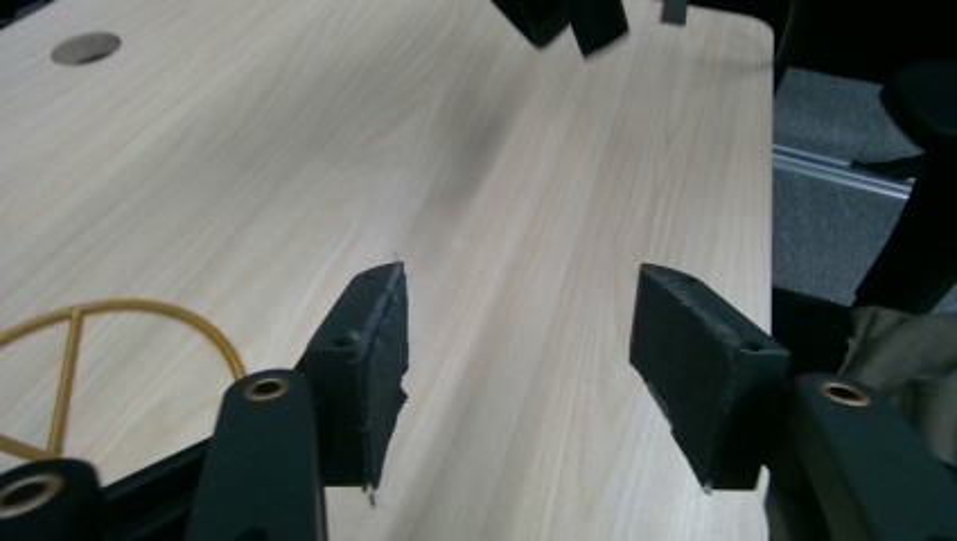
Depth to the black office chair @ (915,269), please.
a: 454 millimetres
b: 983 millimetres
a
